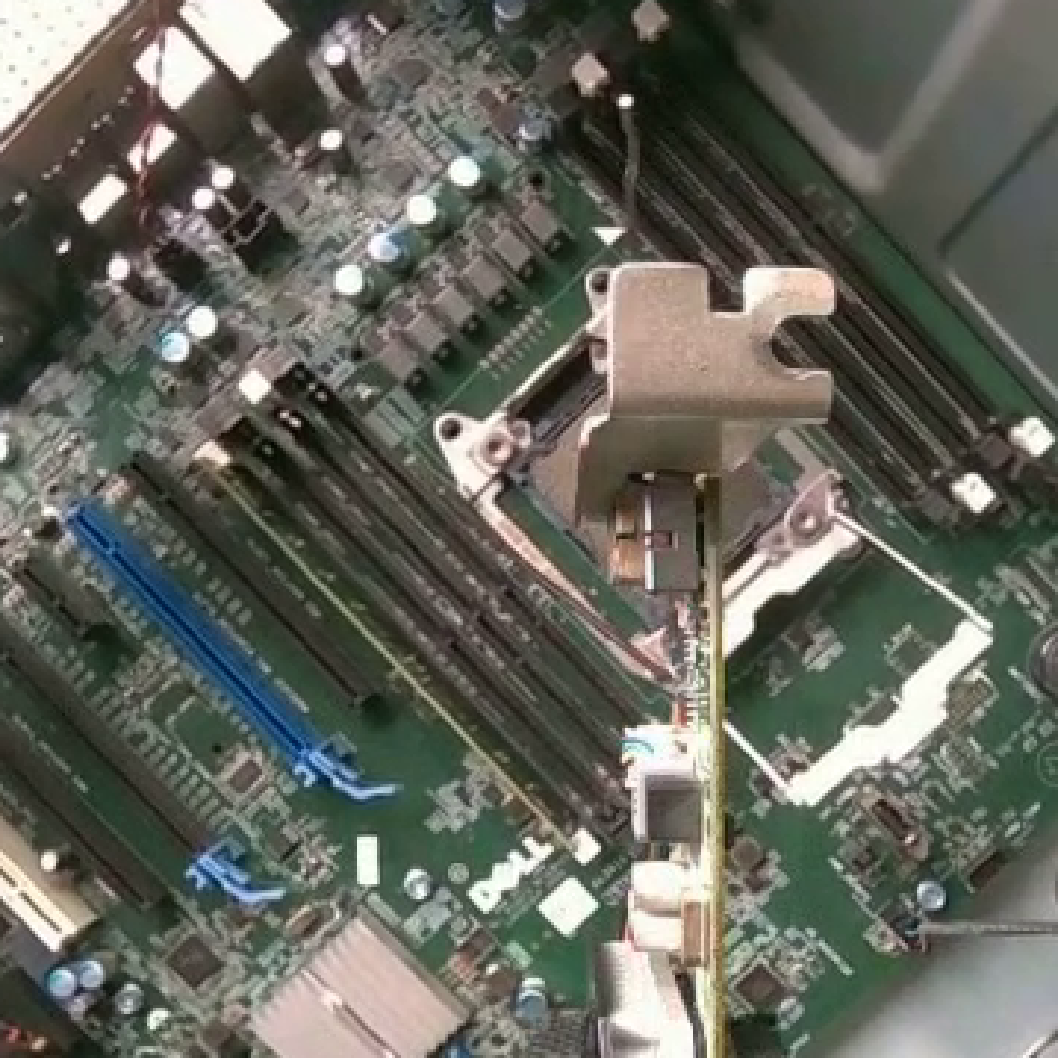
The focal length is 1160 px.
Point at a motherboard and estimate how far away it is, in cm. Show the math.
Position in the image: (243, 685)
Edges: (109, 268), (847, 1022)
Size in pixels = √((847 - 109)² + (1022 - 268)²) = 1055 px
Actual size ≈ 28.3 cm
Depth = focal length · actual size / size in pixels = 1160 · 28.3 / 1055 = 31.1 cm
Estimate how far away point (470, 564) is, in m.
0.311
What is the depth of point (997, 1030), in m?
0.337
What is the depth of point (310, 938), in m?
0.322
